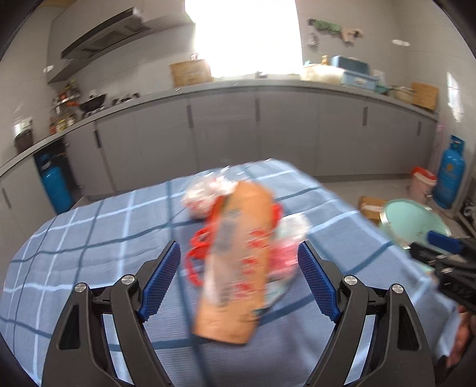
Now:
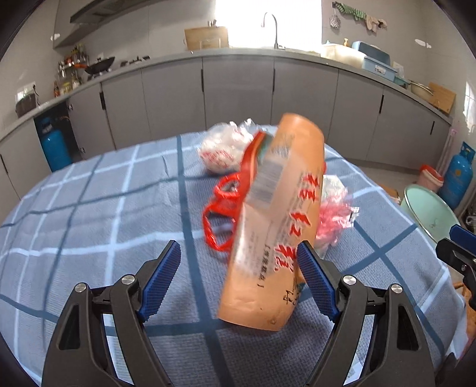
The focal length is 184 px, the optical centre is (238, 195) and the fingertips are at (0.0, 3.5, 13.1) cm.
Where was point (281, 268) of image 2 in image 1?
[240, 298]
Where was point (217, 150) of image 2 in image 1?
[198, 200]
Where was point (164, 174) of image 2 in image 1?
[157, 220]
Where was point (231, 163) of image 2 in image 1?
[211, 209]
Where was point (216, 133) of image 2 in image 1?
[196, 184]
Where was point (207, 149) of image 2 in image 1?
[189, 200]
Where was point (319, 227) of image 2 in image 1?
[273, 265]
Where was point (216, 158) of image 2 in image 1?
[197, 207]
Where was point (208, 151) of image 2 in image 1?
[190, 201]
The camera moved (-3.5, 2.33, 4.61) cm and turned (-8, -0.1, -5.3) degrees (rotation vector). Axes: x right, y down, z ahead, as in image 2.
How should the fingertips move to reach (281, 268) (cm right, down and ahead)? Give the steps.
Same point in image 1: (240, 298)
Lens distortion: too large to triangulate
Depth by eye: about 11.3 cm
Right of the camera: about 2.9 cm
Down from the camera: about 4.8 cm
Offset = (right, down, depth) - fingertips = (2.9, 4.8, 11.3) - (0.0, 3.5, 13.1) = (2.9, 1.3, -1.8) cm
Between the fingers? maybe
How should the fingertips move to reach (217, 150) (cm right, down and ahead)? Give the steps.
Same point in image 1: (198, 200)
Lens distortion: small
Corrected for the turn = (198, 200) rotated by (8, 0.1, 5.3) degrees = (199, 171)
Disparity in y = 171 - 150 = 21 px
Pixels from centre = 171 - 195 = -24 px
Depth = (focal length * move down - pixels from centre * move ahead) / disparity = (184 * 2.33 - (-24) * 4.61) / 21 = (428.72 - (-110.64)) / 21 = 539.36 / 21 = 25.7 cm
Right of the camera = (x - centre x) * depth / focal length = (217 - 238) * 25.7 / 184 = -2.9 cm
Down from the camera = (y - centre y) * depth / focal length = (150 - 195) * 25.7 / 184 = -6.3 cm
Offset = (right, down, depth) - fingertips = (-2.9, -6.3, 25.7) - (0.0, 3.5, 13.1) = (-2.9, -9.8, 12.6) cm
Between the fingers? no
